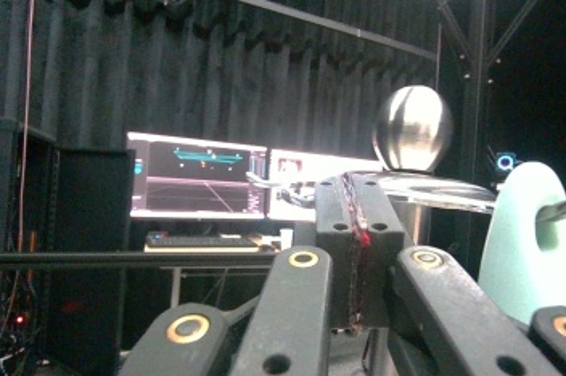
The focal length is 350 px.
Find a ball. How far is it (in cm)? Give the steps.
Pixel: (412, 127)
Endpoints: (409, 171), (417, 86)
Span in the image = √((417 - 409)² + (171 - 86)²) = 85 px
Physical span ≈ 3.4 cm
Distance = focal length × physical span / span in the image = 350 × 3.4 / 85 = 14.0 cm
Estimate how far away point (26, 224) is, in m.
1.53
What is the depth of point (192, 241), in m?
1.38
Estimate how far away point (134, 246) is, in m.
1.55
